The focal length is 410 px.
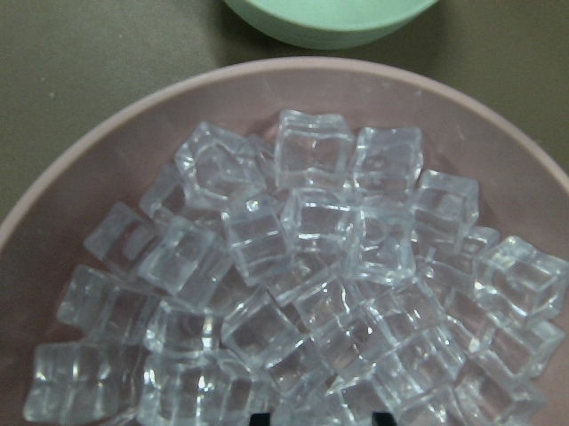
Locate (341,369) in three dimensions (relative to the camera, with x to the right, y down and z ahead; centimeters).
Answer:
(2.2, 6.2, 16.1)

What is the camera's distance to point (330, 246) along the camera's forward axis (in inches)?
6.20

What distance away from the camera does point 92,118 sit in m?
0.211

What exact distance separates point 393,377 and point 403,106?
0.103 m

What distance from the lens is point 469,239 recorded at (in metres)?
0.157

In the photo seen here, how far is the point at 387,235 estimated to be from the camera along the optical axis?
0.154 meters

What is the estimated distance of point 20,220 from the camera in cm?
10.9

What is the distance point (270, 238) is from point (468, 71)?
0.164 m

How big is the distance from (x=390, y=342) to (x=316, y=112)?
93 mm

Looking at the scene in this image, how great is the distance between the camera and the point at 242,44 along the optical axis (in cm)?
22.3

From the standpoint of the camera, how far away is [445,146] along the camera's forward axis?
0.485ft

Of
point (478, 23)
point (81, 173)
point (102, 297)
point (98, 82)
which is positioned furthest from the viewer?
point (478, 23)

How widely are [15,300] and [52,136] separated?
0.385 feet

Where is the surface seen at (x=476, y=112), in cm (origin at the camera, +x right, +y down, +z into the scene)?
(5.9, -3.1, 12.8)

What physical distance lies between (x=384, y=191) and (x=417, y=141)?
0.021 metres

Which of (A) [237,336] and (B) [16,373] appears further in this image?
(A) [237,336]

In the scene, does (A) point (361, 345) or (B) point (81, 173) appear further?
(A) point (361, 345)

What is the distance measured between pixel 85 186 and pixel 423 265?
126 mm

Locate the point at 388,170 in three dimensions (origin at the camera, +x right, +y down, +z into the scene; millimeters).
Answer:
(38, -15, 151)

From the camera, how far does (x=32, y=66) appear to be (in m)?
0.210

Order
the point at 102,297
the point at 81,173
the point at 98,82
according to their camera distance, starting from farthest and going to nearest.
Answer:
the point at 98,82 > the point at 102,297 > the point at 81,173

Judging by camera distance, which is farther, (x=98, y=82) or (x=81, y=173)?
(x=98, y=82)

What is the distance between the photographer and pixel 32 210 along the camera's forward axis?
0.110m
